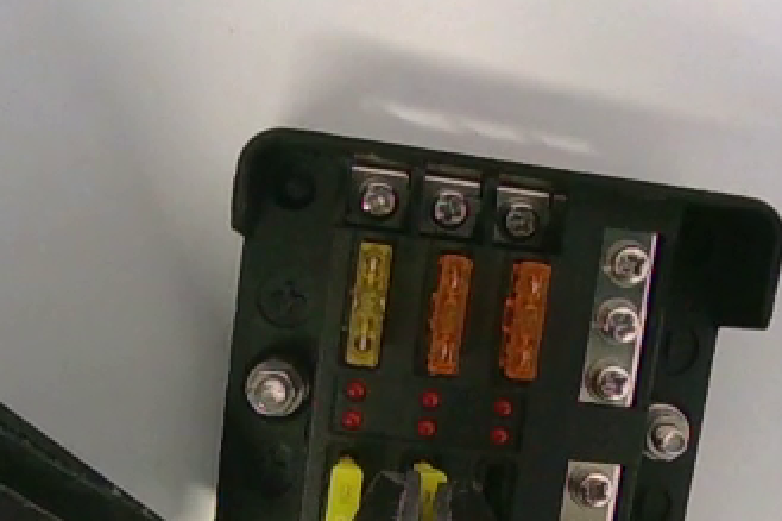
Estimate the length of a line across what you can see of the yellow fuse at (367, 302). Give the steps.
Actual size ≈ 1.9 cm
Opposite edges: (360, 364), (375, 243)
Apparent size = √((375 − 360)² + (364 − 243)²) = 122 px
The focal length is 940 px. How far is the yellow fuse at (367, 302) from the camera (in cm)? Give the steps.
Distance = focal length × actual size / apparent size = 940 × 1.9 / 122 = 14.6 cm
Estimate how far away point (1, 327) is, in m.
0.17
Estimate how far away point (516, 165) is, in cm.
14.1
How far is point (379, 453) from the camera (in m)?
0.15
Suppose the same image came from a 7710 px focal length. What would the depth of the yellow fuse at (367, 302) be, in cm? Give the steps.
Distance = focal length × actual size / apparent size = 7710 × 1.9 / 122 = 120.1 cm
